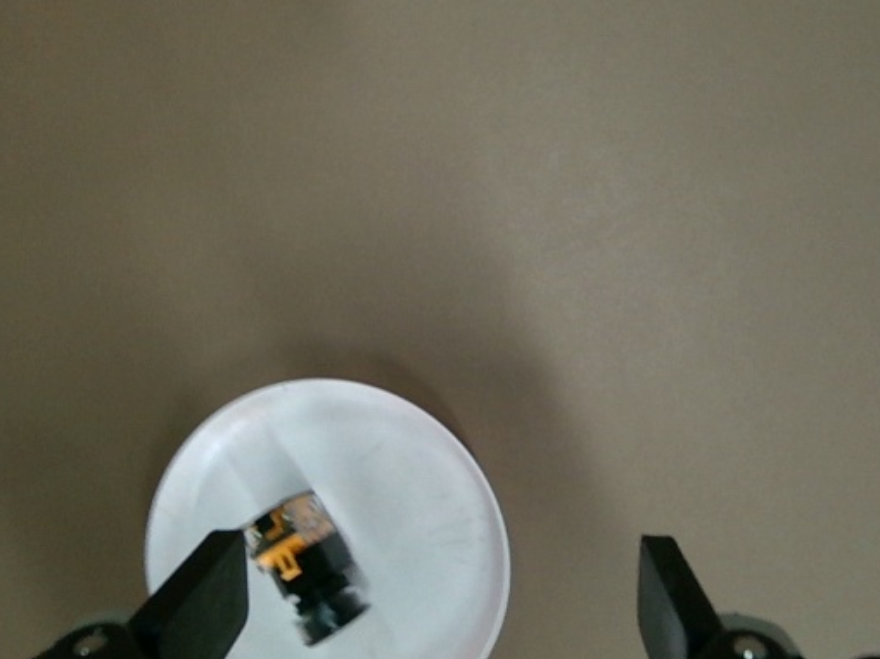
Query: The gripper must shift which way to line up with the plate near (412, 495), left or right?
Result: Left.
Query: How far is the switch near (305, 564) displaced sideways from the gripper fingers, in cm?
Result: Roughly 8 cm to the left.
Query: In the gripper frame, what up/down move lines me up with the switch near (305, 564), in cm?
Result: Go 8 cm down.
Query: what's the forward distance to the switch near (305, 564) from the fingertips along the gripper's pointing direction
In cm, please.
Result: 14 cm or so.
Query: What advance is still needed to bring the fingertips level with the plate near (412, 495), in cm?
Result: Still 18 cm.
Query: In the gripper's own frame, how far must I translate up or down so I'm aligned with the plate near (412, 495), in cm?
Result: Move the gripper 6 cm down.
